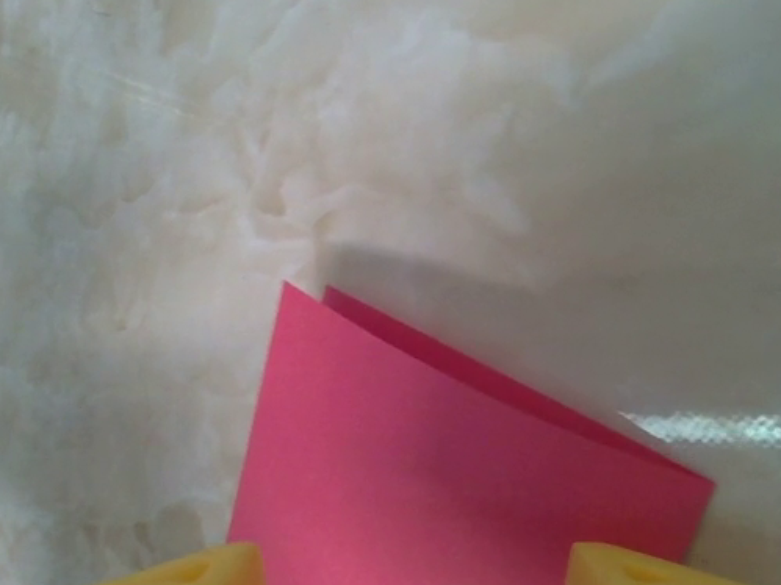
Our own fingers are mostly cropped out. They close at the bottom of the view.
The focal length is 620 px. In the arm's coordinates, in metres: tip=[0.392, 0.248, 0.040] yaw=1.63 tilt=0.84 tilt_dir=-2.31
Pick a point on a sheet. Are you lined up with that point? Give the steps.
Sheet: pixel (445, 506)
Where the gripper would land if lowered straight down: (505, 541)
Gap right in the picture ~ -0.014 m
Gap up in the picture ~ 0.006 m
Picture right, in the arm's axes = (cos(yaw), sin(yaw)) = (cos(1.63), sin(1.63)) = (-0.059, 0.998)
Picture up, in the arm's axes = (-sin(yaw), cos(yaw)) = (-0.998, -0.059)
Move = gap right * picture right + gap up * picture up = -0.014 * (-0.059, 0.998) + 0.006 * (-0.998, -0.059) = (-0.005, -0.014) m
Target = tip + move = (0.392, 0.248) + (-0.005, -0.014) = (0.387, 0.234) m
Length of the move = sqrt((-0.005)**2 + (-0.014)**2) = 0.015 m
Lined up (within 0.02 m)? 0.015 < 0.02, so yes
